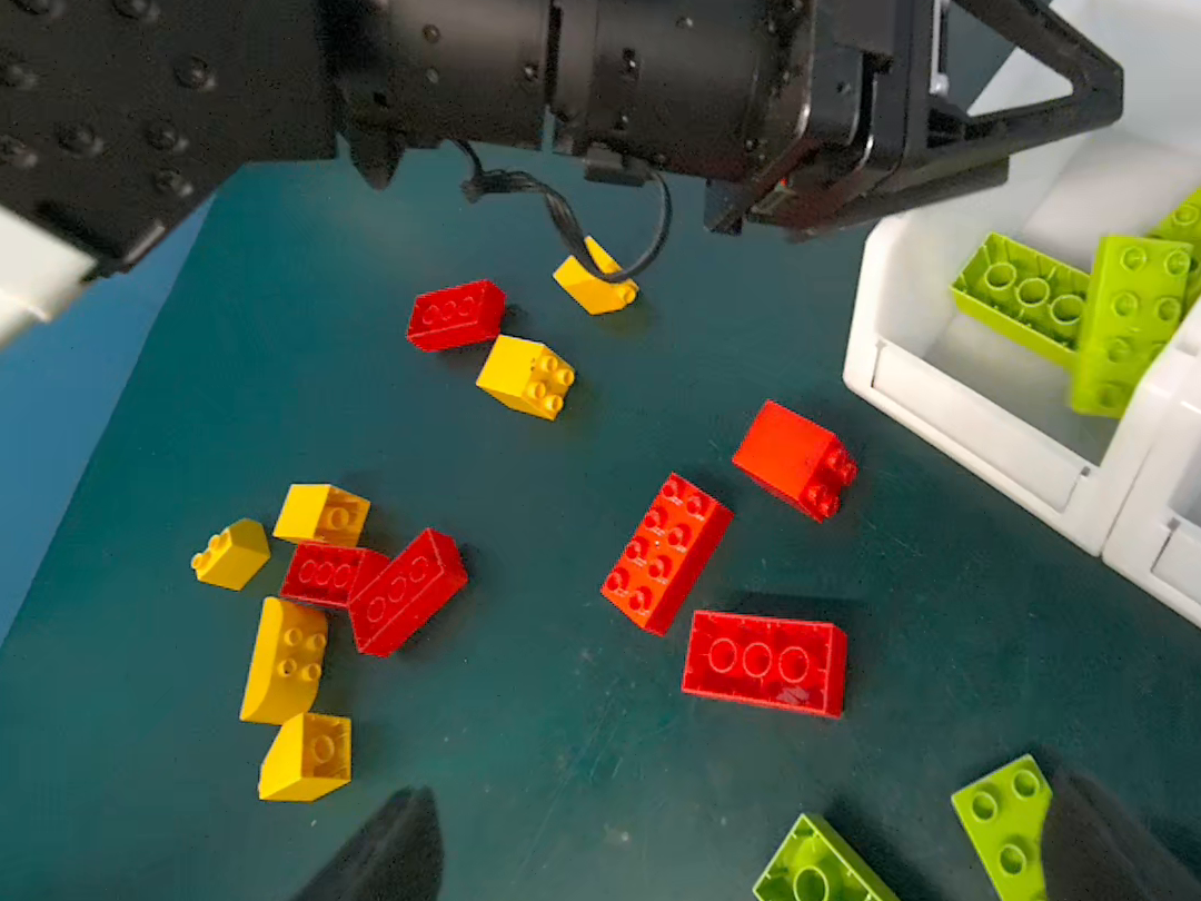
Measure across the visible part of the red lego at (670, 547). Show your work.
True span ≈ 6.3 cm
Opposite edges: (629, 618), (702, 492)
Span in the image = √((702 − 629)² + (618 − 492)²) = 146 px
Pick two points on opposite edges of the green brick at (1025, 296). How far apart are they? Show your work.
True span ≈ 4.0 cm
Opposite edges: (1007, 338), (1044, 256)
Span in the image = √((1044 − 1007)² + (338 − 256)²) = 90 px
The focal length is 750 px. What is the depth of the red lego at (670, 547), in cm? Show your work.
Distance = focal length × true span ÷ span in the image = 750 × 6.3 ÷ 146 = 32.4 cm
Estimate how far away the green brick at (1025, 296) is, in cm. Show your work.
Distance = focal length × true span ÷ span in the image = 750 × 4.0 ÷ 90 = 33.3 cm
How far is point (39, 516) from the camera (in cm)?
65.8
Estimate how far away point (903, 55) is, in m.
0.18
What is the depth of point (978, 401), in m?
0.28
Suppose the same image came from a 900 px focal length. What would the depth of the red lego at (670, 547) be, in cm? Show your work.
Distance = focal length × true span ÷ span in the image = 900 × 6.3 ÷ 146 = 38.8 cm
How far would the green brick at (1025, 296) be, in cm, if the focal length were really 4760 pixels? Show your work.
Distance = focal length × true span ÷ span in the image = 4760 × 4.0 ÷ 90 = 211.6 cm
